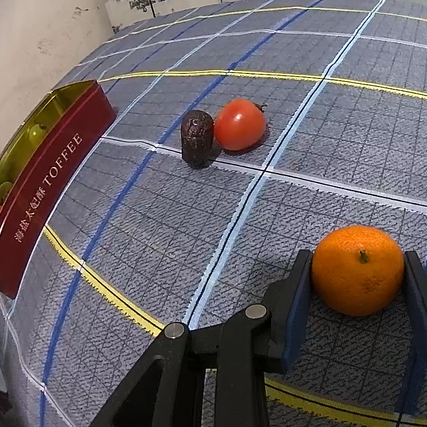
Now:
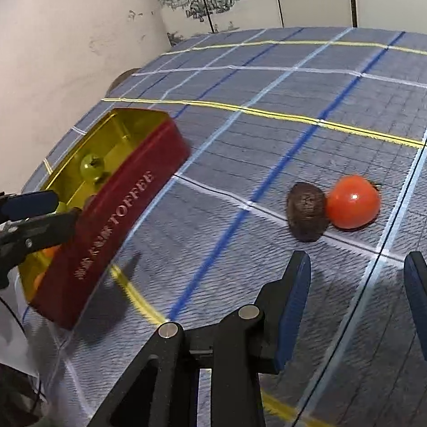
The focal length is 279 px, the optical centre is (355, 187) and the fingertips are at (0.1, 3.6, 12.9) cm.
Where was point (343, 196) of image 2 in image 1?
[227, 117]
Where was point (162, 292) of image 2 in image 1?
[79, 235]
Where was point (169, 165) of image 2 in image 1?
[96, 128]
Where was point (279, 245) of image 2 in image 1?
[175, 174]
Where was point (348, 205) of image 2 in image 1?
[232, 125]
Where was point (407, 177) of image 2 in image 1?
[301, 104]
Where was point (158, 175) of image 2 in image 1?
[86, 137]
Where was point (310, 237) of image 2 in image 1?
[200, 162]
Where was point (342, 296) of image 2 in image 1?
[225, 212]
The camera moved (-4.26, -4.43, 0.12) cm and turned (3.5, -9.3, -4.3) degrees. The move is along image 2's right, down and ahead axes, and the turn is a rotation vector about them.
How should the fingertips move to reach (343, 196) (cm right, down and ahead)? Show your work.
Same point in image 1: (227, 117)
Lens distortion: too large to triangulate
Depth: about 16.6 cm
Right of the camera = (x - centre x) * depth / focal length = (343 - 355) * 16.6 / 279 = -0.7 cm
Down from the camera = (y - centre y) * depth / focal length = (196 - 187) * 16.6 / 279 = 0.5 cm
From the fingertips = (right, down, depth) - fingertips = (-0.7, 0.5, 16.6) - (0.1, 3.6, 12.9) = (-0.8, -3.1, 3.7) cm
If I closed now, would that point be between the fingertips? no
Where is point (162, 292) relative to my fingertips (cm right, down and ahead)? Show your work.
Same point in image 1: (79, 235)
Lens distortion: too large to triangulate
Depth: about 15.1 cm
Right of the camera: about -13.6 cm
Down from the camera: about 7.4 cm
From the fingertips = (right, down, depth) - fingertips = (-13.6, 7.4, 15.1) - (0.1, 3.6, 12.9) = (-13.7, 3.8, 2.2) cm
If I closed now, would that point be between the fingertips? no
